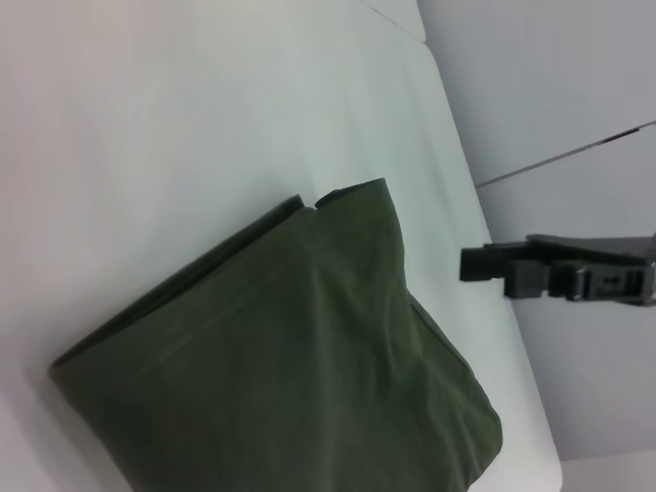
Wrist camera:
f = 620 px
which one closer to camera, the spot at 328,456 or the spot at 591,52?
(1) the spot at 591,52
(2) the spot at 328,456
Answer: 2
Compared with the spot at 334,157, is the spot at 418,112 farther from the camera?
(1) Yes
(2) No
Answer: 1
What distance is the spot at 460,241 from the camera at?
(1) 0.460 metres
(2) 0.715 metres
Answer: 2
Estimate how far the spot at 591,52 lies from the spot at 298,166 in the physical scene.
(1) 0.507 metres
(2) 0.256 metres
Answer: 1
Distance between the spot at 328,456 and the spot at 86,425 please
(1) 0.237 metres
(2) 0.070 metres
(3) 0.128 metres
Answer: 3
In this image, which is closer: the spot at 86,425 or the spot at 298,166?
(1) the spot at 298,166
(2) the spot at 86,425
Answer: 2
Using depth, how far is the spot at 460,241 from the spot at 334,157?
(1) 0.080 metres
(2) 0.270 metres
(3) 0.147 metres
(4) 0.498 metres
Answer: 2
